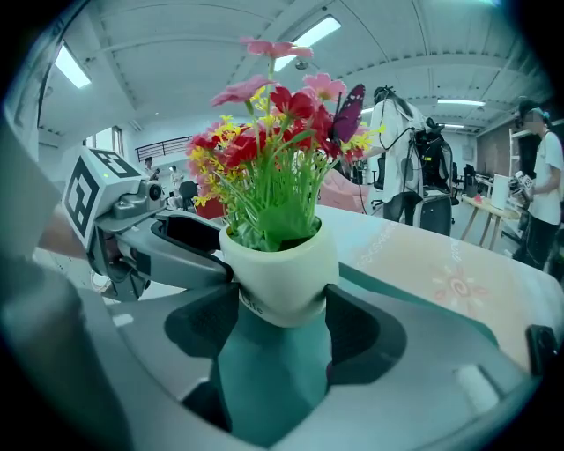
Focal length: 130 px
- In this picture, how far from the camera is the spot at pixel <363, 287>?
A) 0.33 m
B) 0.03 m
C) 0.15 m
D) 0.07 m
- C) 0.15 m
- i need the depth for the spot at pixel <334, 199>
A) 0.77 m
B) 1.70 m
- B) 1.70 m
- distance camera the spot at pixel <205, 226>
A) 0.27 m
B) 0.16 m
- B) 0.16 m
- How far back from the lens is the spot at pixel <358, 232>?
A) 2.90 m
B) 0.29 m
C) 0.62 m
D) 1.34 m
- B) 0.29 m
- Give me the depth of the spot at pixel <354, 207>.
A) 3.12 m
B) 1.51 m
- B) 1.51 m
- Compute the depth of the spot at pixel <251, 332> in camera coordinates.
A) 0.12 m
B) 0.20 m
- A) 0.12 m
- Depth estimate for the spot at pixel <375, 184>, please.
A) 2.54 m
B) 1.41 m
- A) 2.54 m
